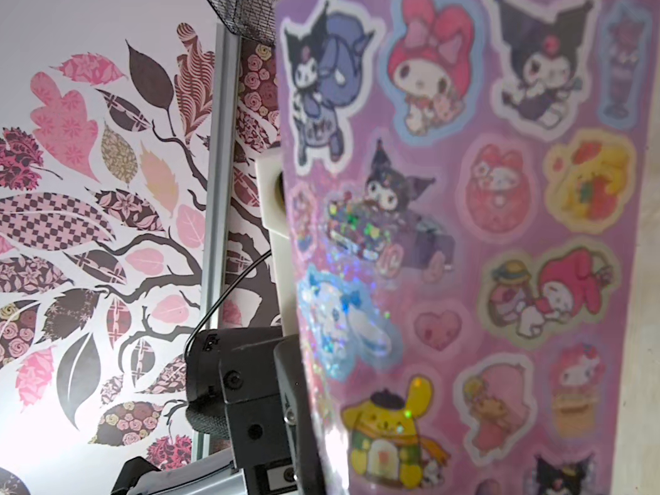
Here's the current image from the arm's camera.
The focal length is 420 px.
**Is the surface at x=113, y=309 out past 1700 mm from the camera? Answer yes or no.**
no

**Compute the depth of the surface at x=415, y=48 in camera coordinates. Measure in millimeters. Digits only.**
67

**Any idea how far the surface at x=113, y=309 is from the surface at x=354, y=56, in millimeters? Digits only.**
793

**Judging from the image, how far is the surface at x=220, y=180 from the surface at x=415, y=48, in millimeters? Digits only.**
662

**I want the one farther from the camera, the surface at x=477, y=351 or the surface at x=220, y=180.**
surface at x=220, y=180

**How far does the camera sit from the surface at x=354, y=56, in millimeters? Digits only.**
71

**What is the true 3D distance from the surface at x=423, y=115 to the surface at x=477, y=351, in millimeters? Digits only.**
38

